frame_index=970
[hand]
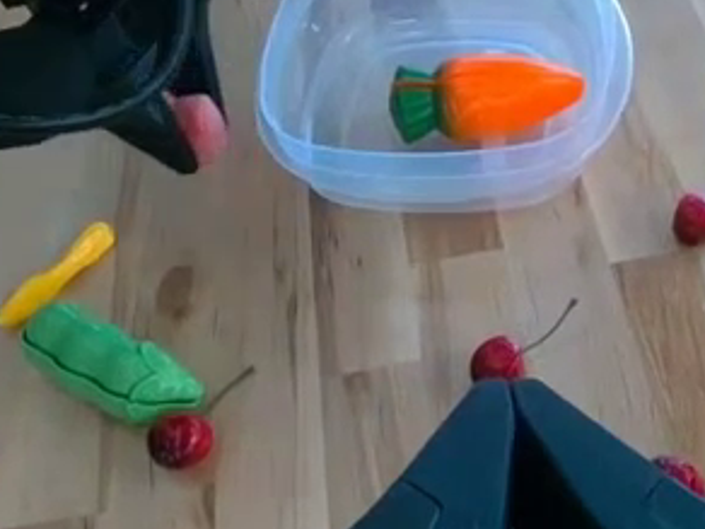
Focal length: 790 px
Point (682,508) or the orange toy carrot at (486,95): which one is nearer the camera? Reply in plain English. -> Point (682,508) is closer to the camera.
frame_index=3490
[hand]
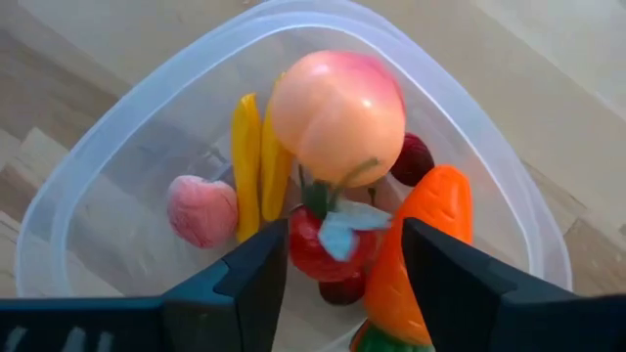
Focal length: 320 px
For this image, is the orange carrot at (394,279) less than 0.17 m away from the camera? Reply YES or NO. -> YES
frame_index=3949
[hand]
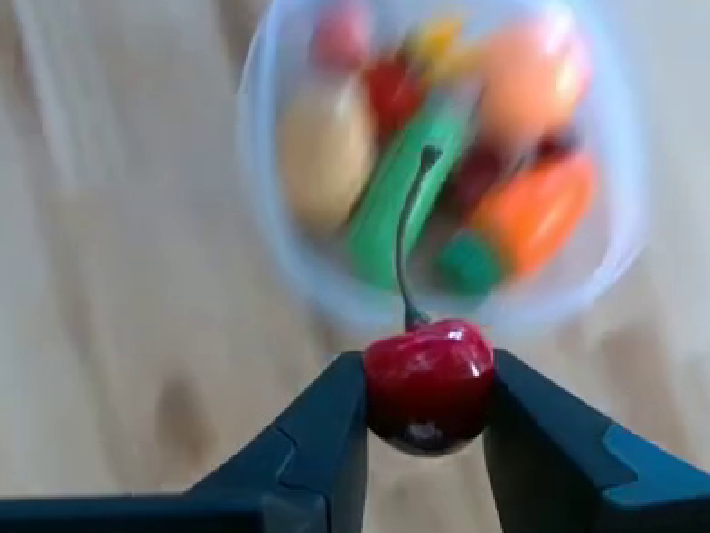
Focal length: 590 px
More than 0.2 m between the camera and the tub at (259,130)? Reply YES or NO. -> YES
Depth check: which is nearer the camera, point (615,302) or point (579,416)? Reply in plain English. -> That would be point (579,416).
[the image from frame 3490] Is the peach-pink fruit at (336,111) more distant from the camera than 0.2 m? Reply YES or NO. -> NO
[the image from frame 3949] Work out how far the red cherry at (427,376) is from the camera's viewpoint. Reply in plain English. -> It's about 0.092 m away.
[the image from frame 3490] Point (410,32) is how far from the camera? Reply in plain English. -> 0.158 m, roughly.
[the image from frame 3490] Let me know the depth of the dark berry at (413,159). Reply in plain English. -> It's roughly 0.138 m from the lens.
